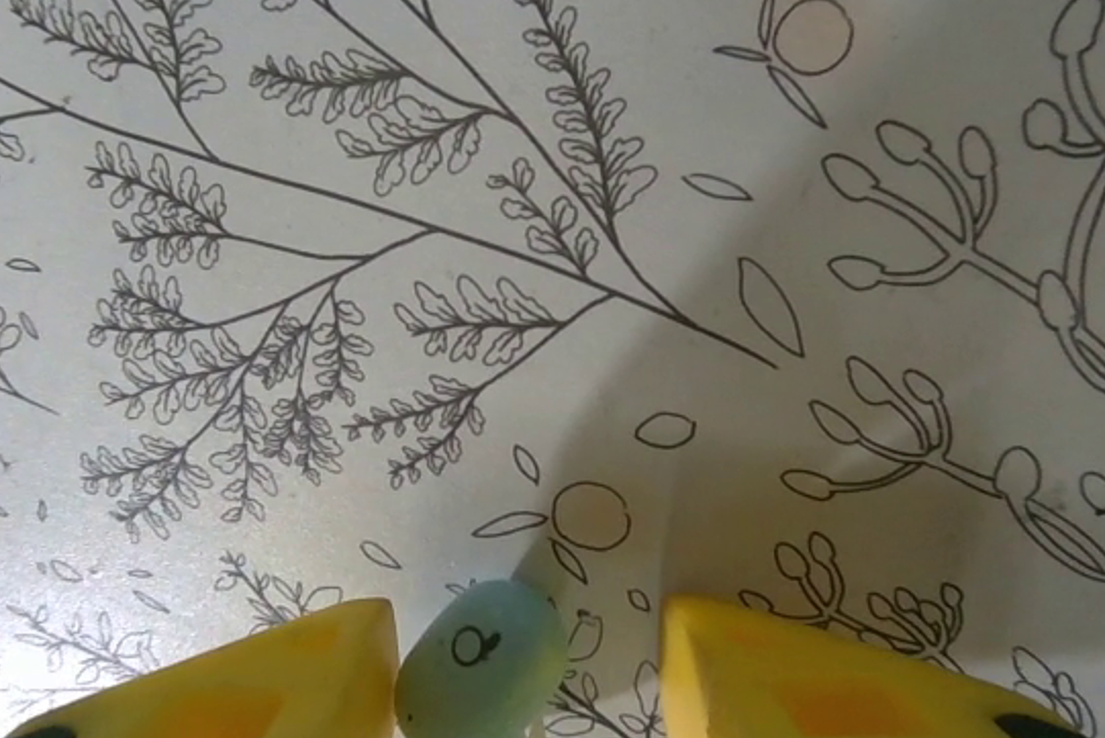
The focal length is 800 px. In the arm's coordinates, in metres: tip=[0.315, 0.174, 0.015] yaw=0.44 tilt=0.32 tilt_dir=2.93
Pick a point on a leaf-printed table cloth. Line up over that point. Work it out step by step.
Leaf-printed table cloth: pixel (370, 250)
Where the gripper would land: (528, 634)
Gap right in the picture ≈ -0.018 m
Gap up in the picture ≈ 0.044 m
Picture right, in the arm's axes = (cos(yaw), sin(yaw)) = (cos(0.44), sin(0.44)) = (0.905, 0.426)
Picture up, in the arm's axes = (-sin(yaw), cos(yaw)) = (-0.426, 0.905)
Move = gap right × picture right + gap up × picture up = -0.018 × (0.905, 0.426) + 0.044 × (-0.426, 0.905) = (-0.035, 0.032) m
Target = tip + move = (0.315, 0.174) + (-0.035, 0.032) = (0.280, 0.206) m
Distance to move = √((-0.035)² + 0.032²) = 0.047 m
Lined up before moving (within 0.02 m)? 0.047 ≥ 0.02, so no
